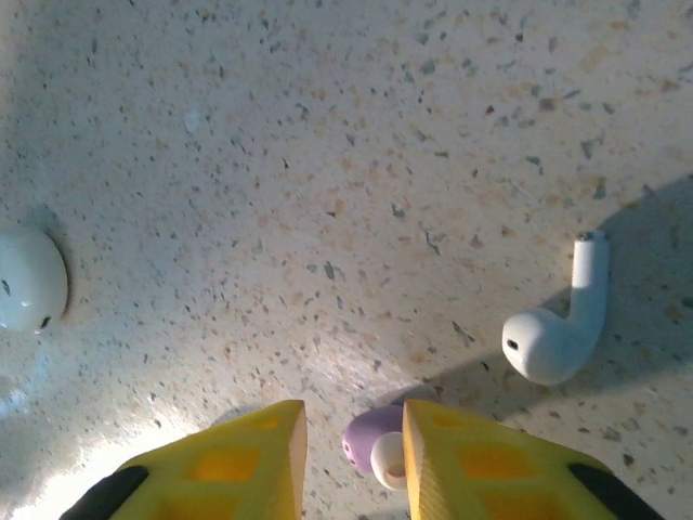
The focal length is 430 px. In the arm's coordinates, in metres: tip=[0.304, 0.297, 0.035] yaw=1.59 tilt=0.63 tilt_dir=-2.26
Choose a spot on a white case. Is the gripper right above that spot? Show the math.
White case: at (27, 278)
Where the gripper would land: (397, 387)
Error right in the image ~ -0.162 m
Error up in the image ~ 0.025 m
Image right, in the arm's axes = (cos(yaw), sin(yaw)) = (cos(1.59), sin(1.59)) = (-0.019, 1.000)
Image up, in the arm's axes = (-sin(yaw), cos(yaw)) = (-1.000, -0.019)
Move = error right * image right + error up * image up = -0.162 * (-0.019, 1.000) + 0.025 * (-1.000, -0.019) = (-0.022, -0.162) m
New position = tip + move = (0.304, 0.297) + (-0.022, -0.162) = (0.282, 0.135) m
Distance to move = sqrt((-0.022)**2 + (-0.162)**2) = 0.163 m
Lined up (within 0.02 m)? 0.163 >= 0.02, so no
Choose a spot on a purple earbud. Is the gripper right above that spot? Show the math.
Purple earbud: at (363, 442)
Where the gripper would land: (397, 387)
Error right in the image ~ -0.004 m
Error up in the image ~ -0.011 m
Image right, in the arm's axes = (cos(yaw), sin(yaw)) = (cos(1.59), sin(1.59)) = (-0.019, 1.000)
Image up, in the arm's axes = (-sin(yaw), cos(yaw)) = (-1.000, -0.019)
Move = error right * image right + error up * image up = -0.004 * (-0.019, 1.000) + (-0.011) * (-1.000, -0.019) = (0.011, -0.004) m
New position = tip + move = (0.304, 0.297) + (0.011, -0.004) = (0.315, 0.293) m
Distance to move = sqrt(0.011**2 + (-0.004)**2) = 0.012 m
Lined up (within 0.02 m)? 0.012 < 0.02, so yes
